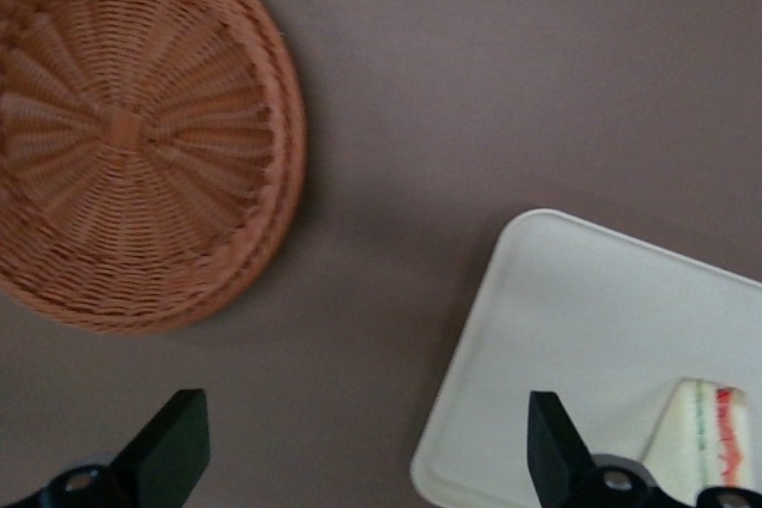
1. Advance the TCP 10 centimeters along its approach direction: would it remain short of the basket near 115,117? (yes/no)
Yes
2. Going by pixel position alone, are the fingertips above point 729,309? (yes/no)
No
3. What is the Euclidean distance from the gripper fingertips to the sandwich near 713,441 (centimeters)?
35.7
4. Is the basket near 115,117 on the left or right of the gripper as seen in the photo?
left
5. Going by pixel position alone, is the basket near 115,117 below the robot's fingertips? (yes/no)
No
